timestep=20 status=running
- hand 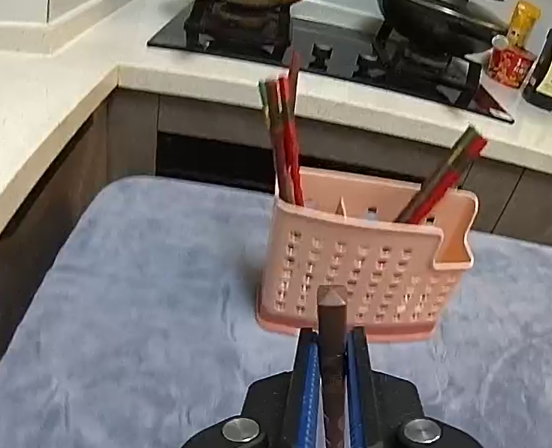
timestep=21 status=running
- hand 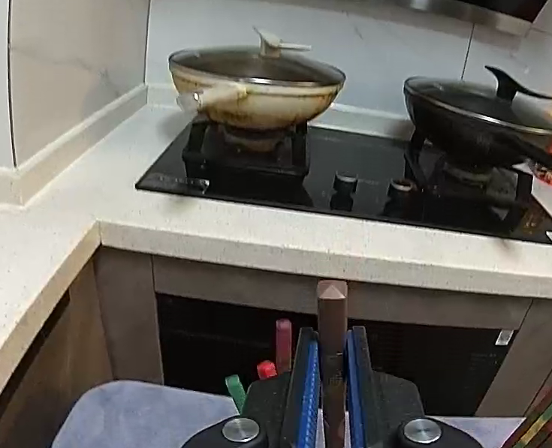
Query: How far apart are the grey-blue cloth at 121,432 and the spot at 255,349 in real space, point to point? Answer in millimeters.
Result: 346 mm.
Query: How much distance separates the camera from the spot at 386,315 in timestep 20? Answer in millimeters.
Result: 419 mm.
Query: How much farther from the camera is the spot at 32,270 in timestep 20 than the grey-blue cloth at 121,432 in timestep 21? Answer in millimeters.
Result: 142 mm.
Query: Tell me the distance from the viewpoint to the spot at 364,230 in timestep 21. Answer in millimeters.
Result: 672 mm.
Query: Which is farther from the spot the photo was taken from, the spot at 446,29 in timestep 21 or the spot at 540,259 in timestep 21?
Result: The spot at 446,29 in timestep 21.
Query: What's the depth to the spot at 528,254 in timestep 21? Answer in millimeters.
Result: 661 mm.
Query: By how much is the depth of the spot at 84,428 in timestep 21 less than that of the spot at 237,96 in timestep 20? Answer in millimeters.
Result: 343 mm.
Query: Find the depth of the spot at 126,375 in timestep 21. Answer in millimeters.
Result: 791 mm.
